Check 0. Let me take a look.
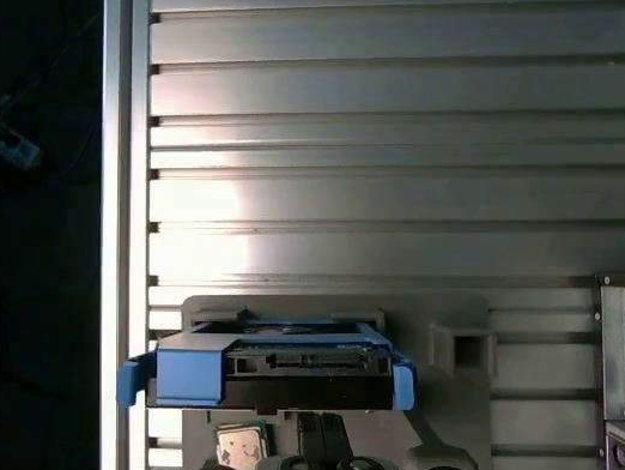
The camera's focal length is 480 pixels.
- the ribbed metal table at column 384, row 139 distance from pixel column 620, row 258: 0.187 meters
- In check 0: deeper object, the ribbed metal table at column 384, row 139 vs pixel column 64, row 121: pixel column 64, row 121
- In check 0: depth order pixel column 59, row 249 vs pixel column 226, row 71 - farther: pixel column 59, row 249
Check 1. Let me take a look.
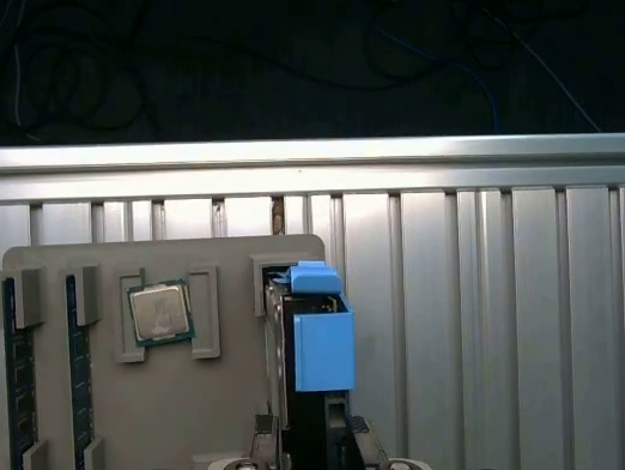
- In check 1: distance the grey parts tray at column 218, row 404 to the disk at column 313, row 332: 0.174 meters
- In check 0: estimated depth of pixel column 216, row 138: 0.353 meters
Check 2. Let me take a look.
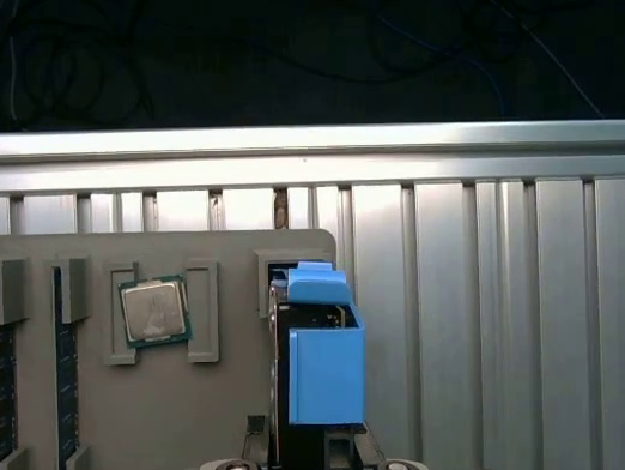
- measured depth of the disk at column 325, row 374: 0.121 meters
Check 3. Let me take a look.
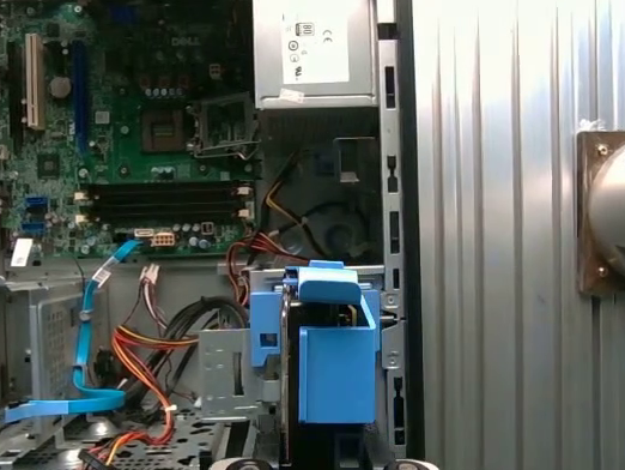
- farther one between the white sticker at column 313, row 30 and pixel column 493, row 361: pixel column 493, row 361
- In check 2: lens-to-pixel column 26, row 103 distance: 1.067 meters
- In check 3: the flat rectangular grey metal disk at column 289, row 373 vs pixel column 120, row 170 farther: pixel column 120, row 170
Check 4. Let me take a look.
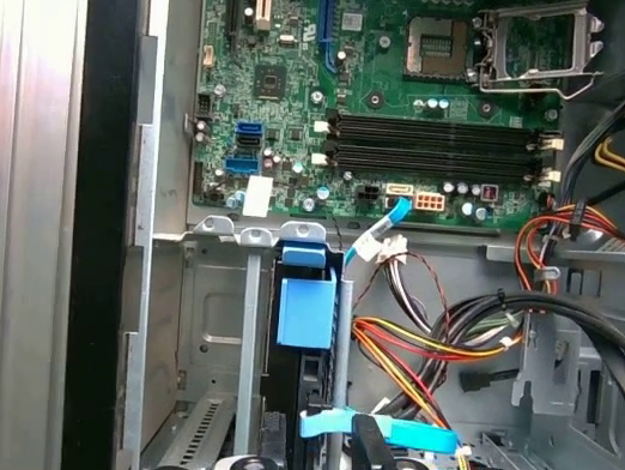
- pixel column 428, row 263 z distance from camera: 0.337 meters
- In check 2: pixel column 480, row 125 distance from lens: 0.309 meters
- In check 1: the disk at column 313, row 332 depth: 0.160 meters
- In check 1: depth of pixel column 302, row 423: 0.155 meters
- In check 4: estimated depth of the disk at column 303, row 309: 0.182 meters
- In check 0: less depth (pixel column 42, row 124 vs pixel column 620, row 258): pixel column 620, row 258
